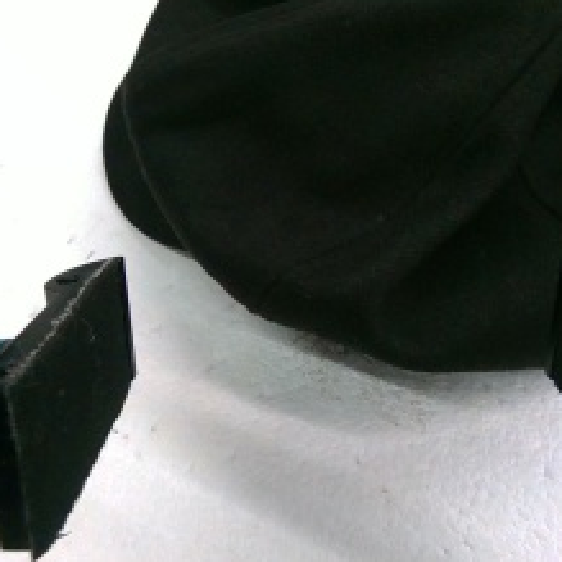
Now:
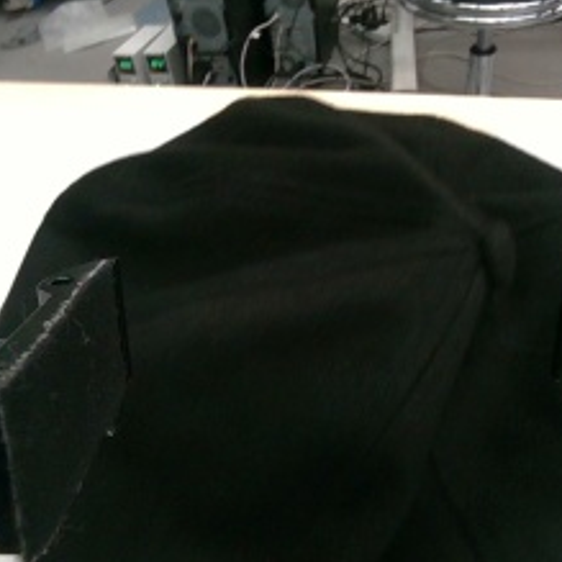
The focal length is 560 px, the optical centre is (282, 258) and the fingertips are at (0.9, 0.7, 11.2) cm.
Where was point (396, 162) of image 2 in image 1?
out of view
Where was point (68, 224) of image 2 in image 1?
out of view
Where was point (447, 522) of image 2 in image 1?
[537, 212]
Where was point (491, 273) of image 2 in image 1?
out of view
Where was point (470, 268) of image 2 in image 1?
out of view
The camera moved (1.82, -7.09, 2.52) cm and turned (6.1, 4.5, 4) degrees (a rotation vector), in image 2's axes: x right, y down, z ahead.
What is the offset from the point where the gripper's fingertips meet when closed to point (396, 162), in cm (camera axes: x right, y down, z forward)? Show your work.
In image 1: out of view, so can't triangulate
Depth ≈ 17.0 cm
Right of the camera = (x − centre x) × depth / focal length = (396 − 282) × 17.0 / 560 = 3.5 cm
Down from the camera = (y − centre y) × depth / focal length = (162 − 258) × 17.0 / 560 = -2.9 cm
From the fingertips = (right, down, depth) − fingertips = (3.5, -2.9, 17.0) − (0.9, 0.7, 11.2) = (2.6, -3.6, 5.8) cm
Between the fingers? no
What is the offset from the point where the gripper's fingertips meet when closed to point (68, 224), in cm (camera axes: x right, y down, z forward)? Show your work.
In image 1: out of view, so can't triangulate
Depth ≈ 19.9 cm
Right of the camera = (x − centre x) × depth / focal length = (68 − 282) × 19.9 / 560 = -7.6 cm
Down from the camera = (y − centre y) × depth / focal length = (224 − 258) × 19.9 / 560 = -1.2 cm
From the fingertips = (right, down, depth) − fingertips = (-7.6, -1.2, 19.9) − (0.9, 0.7, 11.2) = (-8.5, -1.9, 8.7) cm
Between the fingers? no
